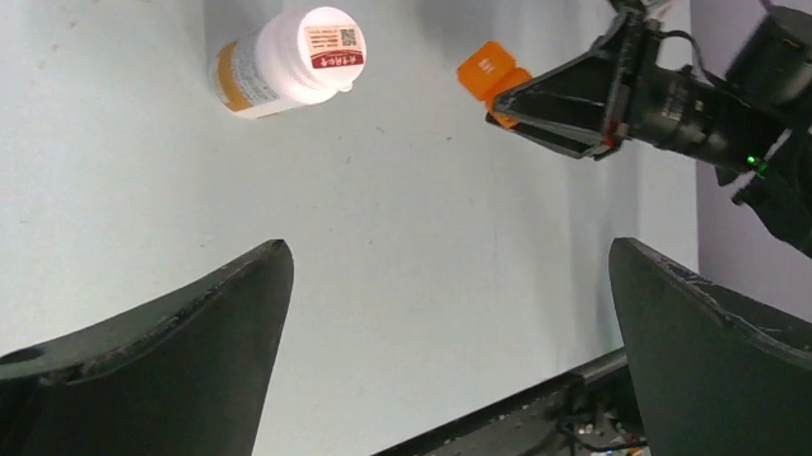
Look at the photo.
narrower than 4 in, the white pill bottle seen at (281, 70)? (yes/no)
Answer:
Yes.
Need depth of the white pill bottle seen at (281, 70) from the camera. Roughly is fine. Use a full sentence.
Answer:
From the look of it, the white pill bottle seen at (281, 70) is 11 in from the camera.
